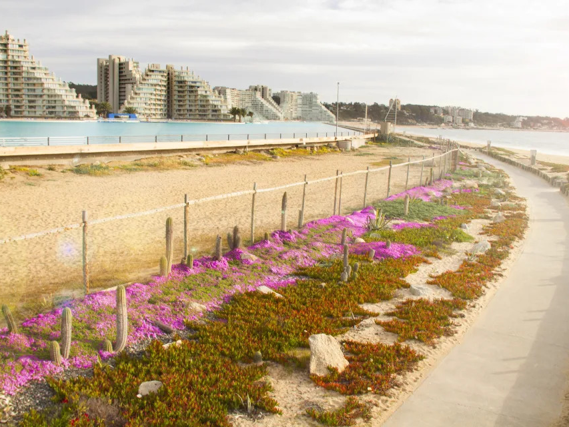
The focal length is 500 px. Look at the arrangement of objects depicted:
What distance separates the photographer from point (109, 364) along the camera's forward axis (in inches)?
284

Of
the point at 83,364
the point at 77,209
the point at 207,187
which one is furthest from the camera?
the point at 207,187

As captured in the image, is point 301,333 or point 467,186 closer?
point 301,333

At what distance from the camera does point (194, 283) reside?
10.5 meters

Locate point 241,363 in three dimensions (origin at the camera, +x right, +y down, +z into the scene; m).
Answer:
(-0.65, 2.29, 7.56)

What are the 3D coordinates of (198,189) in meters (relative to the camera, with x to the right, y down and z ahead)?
(-4.56, -1.25, 26.21)

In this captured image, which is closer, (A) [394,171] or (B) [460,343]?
(B) [460,343]

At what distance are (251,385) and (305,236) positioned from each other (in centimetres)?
865

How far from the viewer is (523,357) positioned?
26.6 ft

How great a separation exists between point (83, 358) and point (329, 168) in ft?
114

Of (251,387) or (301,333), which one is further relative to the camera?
(301,333)

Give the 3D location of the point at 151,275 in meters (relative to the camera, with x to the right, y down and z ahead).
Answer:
(-3.05, 1.43, 11.34)

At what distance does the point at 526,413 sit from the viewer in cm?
647

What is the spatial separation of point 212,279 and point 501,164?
4690cm

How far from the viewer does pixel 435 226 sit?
17822 mm

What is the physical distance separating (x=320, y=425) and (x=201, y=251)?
8.51 meters

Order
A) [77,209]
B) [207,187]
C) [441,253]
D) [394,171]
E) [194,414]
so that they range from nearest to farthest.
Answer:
[194,414]
[441,253]
[77,209]
[207,187]
[394,171]

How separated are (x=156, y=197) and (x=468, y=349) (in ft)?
57.7

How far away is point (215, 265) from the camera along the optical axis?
1167 centimetres

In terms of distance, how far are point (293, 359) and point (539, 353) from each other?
415 centimetres

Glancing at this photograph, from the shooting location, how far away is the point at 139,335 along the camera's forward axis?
812cm

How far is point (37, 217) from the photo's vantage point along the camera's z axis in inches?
700

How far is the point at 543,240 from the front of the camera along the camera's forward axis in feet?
55.0
